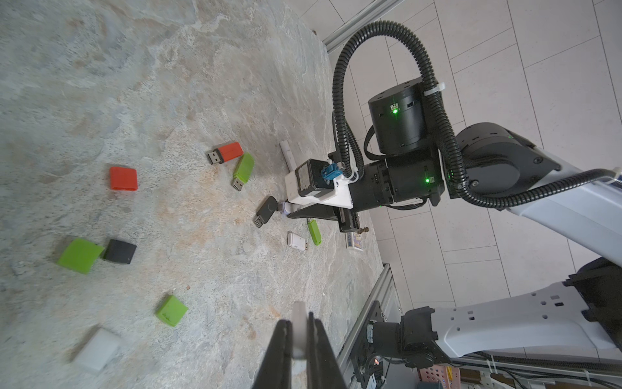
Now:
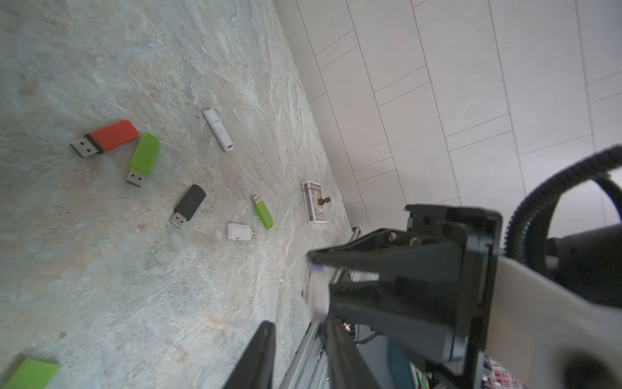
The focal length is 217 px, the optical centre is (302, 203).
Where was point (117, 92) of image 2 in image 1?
[233, 122]
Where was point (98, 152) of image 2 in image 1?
[220, 161]
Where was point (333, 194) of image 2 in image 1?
[369, 227]
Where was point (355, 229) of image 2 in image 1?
[385, 264]
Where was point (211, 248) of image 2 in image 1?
[276, 250]
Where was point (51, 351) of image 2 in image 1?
[181, 297]
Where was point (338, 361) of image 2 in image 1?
on the gripper
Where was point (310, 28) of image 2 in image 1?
[358, 83]
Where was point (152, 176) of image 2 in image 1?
[246, 185]
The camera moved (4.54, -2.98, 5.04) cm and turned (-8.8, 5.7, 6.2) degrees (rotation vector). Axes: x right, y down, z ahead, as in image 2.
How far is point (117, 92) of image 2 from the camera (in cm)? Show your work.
In image 1: (233, 122)
Lens distortion: small, but non-square pixels can throw off triangulation
Estimated depth ≈ 20.8 cm
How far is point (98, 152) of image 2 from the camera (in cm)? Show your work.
In image 1: (220, 161)
Lens distortion: small
With the camera's turn undone = (220, 161) rotated by (8.8, -5.7, -6.2) degrees = (184, 134)
Shift in x = 184 − 98 = 86 px
Pixels from centre = 184 − 302 = -118 px
Depth = (focal length × move right − pixels from centre × move ahead) ÷ shift = (217 × 4.54 − (-118) × 5.04) ÷ 86 = (985.18 − (-594.72)) ÷ 86 = 1579.9 ÷ 86 = 18.4 cm
